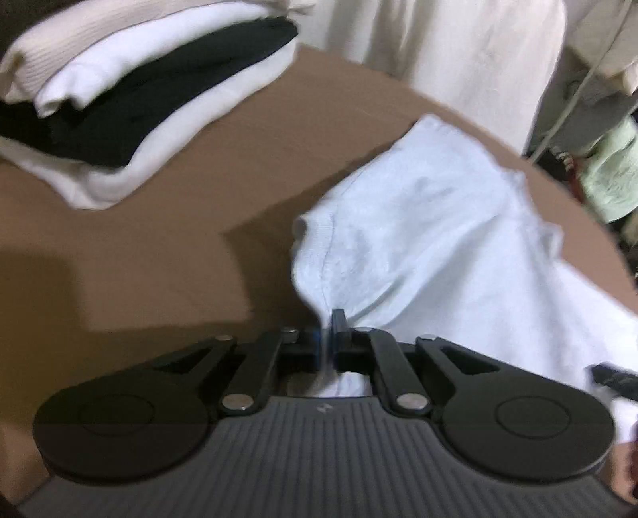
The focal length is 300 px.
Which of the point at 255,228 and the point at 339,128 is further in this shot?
the point at 339,128

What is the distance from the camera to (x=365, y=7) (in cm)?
59.7

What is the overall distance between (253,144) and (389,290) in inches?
6.73

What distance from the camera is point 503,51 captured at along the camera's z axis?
1.890 feet

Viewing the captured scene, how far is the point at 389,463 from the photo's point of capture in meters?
0.04

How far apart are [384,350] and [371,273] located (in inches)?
4.13

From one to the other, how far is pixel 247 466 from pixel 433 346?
6.9 cm

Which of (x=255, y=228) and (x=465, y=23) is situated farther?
(x=465, y=23)

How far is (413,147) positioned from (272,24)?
8.74 inches

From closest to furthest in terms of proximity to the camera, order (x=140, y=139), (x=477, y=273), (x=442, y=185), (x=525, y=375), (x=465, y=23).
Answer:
(x=525, y=375)
(x=140, y=139)
(x=477, y=273)
(x=442, y=185)
(x=465, y=23)

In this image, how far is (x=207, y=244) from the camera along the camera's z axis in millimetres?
172

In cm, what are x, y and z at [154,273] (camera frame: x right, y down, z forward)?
(-9.5, 1.3, 14.7)

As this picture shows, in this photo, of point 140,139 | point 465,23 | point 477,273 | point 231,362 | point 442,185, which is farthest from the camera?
point 465,23

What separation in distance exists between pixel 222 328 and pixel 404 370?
0.10 m

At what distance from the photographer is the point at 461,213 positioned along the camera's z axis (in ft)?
0.85

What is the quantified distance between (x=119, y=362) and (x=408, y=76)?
2.625ft

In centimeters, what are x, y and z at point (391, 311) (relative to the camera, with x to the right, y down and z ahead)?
(4.2, 3.9, 18.1)

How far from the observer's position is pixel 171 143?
195mm

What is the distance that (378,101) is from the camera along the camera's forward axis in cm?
42.3

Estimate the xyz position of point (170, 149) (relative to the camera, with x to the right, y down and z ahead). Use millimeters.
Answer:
(-119, -78, 197)

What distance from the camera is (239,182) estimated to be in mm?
213

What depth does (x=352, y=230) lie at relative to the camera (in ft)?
0.67

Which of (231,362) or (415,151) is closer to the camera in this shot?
(231,362)
